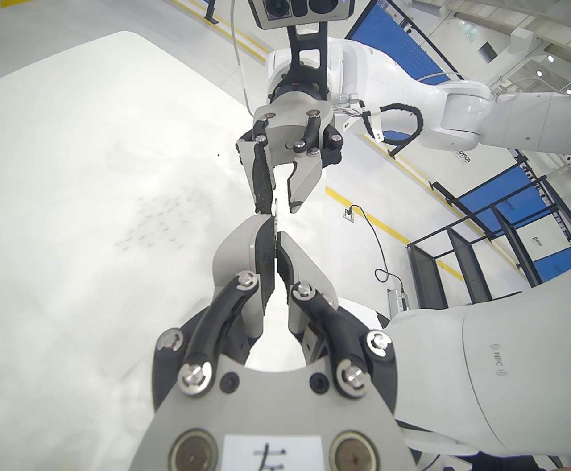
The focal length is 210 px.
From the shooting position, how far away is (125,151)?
30.7cm

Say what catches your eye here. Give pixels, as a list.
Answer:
- key (276, 221)

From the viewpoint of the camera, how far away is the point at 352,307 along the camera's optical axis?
853mm

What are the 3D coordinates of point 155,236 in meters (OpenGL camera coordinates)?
(-0.161, -0.002, -0.277)

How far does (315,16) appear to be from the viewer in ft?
0.437

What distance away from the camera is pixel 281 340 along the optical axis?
0.309 meters

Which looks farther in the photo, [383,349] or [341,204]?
[341,204]

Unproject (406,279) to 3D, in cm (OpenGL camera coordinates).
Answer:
(111.6, -38.3, -182.6)

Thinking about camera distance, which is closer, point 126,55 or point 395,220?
point 126,55

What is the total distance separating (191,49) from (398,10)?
6.686 ft

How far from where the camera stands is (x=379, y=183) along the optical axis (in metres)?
2.462

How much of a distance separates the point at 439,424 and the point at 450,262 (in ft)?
9.299

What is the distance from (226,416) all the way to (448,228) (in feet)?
7.437

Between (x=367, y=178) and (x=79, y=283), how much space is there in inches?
100.10

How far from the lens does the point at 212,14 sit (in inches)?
84.71

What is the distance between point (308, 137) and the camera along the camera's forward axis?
165 mm

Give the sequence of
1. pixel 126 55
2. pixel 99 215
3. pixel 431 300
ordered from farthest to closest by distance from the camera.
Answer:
pixel 431 300
pixel 126 55
pixel 99 215

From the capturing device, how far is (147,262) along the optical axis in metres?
0.258
